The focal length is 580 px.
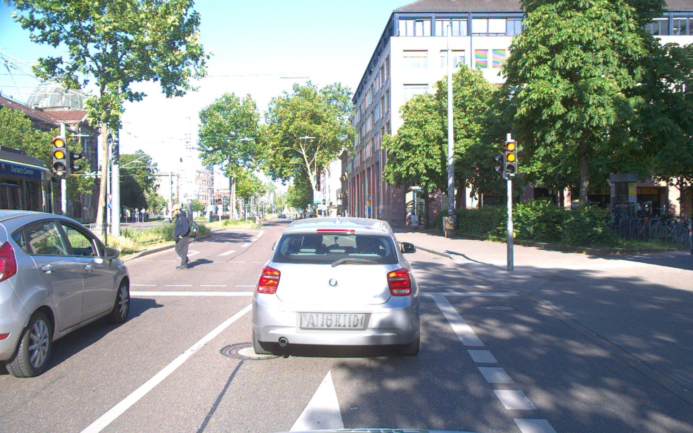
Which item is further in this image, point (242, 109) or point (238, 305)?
point (242, 109)

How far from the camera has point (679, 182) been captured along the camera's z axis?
51.2 metres

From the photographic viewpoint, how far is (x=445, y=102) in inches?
1523

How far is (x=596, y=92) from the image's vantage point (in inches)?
796

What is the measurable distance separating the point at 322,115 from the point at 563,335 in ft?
241

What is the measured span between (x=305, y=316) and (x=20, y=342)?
2.55 m

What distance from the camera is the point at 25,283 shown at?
5.20 m

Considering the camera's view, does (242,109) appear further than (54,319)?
Yes

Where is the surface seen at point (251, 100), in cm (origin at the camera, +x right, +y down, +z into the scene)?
(-1092, -1156, 6302)

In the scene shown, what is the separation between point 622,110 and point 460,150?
16608 mm

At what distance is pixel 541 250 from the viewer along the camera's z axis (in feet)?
68.7

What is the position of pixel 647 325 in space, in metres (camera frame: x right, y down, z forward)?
(3.94, 1.43, 7.78)

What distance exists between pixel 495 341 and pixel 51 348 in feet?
15.4

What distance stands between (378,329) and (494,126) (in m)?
25.1

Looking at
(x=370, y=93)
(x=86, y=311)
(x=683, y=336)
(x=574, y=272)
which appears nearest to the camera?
(x=86, y=311)

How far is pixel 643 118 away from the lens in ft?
68.5

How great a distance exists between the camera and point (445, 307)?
9.39m

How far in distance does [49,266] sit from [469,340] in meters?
4.61

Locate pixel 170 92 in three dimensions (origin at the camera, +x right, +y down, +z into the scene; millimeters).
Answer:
(-6050, -3811, 19374)

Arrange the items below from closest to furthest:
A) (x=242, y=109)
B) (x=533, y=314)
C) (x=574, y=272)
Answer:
(x=533, y=314), (x=574, y=272), (x=242, y=109)

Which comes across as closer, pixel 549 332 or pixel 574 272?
pixel 549 332

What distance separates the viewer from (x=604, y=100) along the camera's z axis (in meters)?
20.3

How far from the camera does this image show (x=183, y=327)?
7.48 metres
